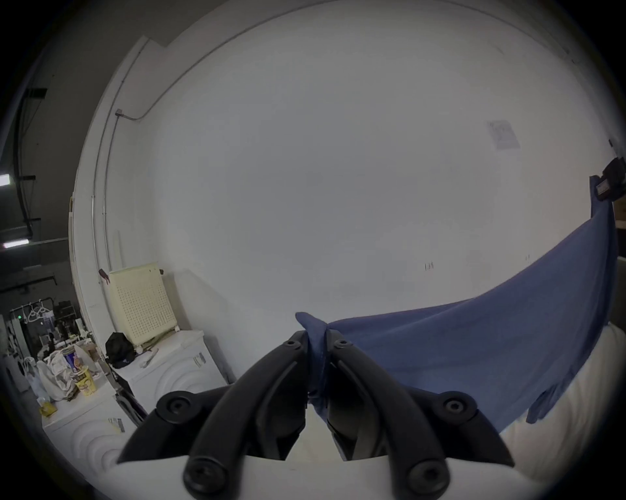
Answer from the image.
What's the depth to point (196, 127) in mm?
Roughly 917 millimeters

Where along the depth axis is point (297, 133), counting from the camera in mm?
Roughly 756 millimeters

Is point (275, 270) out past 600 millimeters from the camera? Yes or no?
Yes

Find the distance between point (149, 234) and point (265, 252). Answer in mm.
Roughly 1197 millimeters

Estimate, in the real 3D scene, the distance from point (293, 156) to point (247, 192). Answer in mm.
Roughly 283 millimeters

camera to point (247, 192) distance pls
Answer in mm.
Roughly 853 millimeters

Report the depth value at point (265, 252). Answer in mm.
Roughly 863 millimeters

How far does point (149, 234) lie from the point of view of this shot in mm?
Roughly 1162 millimeters

